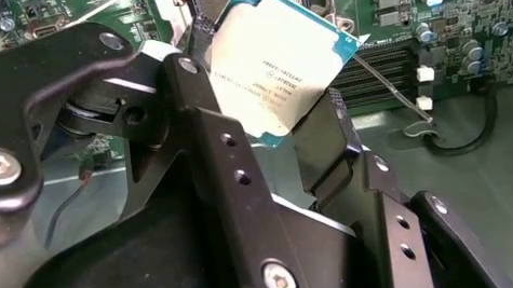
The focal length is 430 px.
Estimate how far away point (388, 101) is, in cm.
26.0
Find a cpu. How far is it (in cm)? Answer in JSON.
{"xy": [282, 67], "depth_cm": 14.4}
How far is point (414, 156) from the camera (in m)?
0.237
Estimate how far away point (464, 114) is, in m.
0.248
